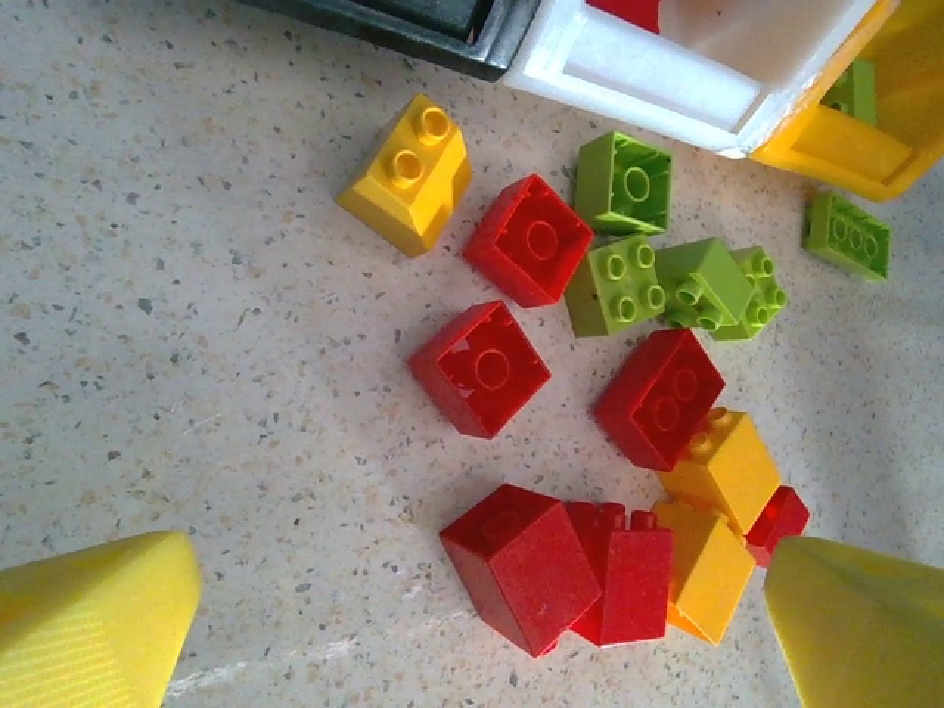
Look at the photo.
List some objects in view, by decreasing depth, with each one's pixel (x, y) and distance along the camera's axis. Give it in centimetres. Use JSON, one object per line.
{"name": "green toy brick", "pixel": [841, 233], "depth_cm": 30.7}
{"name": "yellow plastic bin", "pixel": [904, 40], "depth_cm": 28.8}
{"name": "green toy brick", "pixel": [853, 93], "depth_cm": 27.9}
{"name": "green toy brick", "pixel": [767, 300], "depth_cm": 25.6}
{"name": "red toy brick", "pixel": [785, 514], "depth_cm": 24.1}
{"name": "yellow toy brick", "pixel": [727, 468], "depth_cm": 22.3}
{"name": "green toy brick", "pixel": [704, 285], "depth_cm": 22.1}
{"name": "yellow toy brick", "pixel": [713, 567], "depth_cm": 21.7}
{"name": "red toy brick", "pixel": [652, 409], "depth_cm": 21.6}
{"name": "green toy brick", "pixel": [614, 288], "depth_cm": 21.1}
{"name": "green toy brick", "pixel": [623, 183], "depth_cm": 21.1}
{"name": "white plastic bin", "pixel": [720, 75], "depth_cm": 20.7}
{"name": "red toy brick", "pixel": [632, 567], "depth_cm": 19.6}
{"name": "red toy brick", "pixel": [528, 242], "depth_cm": 19.0}
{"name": "red toy brick", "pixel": [480, 369], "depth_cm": 18.0}
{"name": "red toy brick", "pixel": [518, 555], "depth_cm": 17.3}
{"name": "yellow toy brick", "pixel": [407, 188], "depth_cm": 16.1}

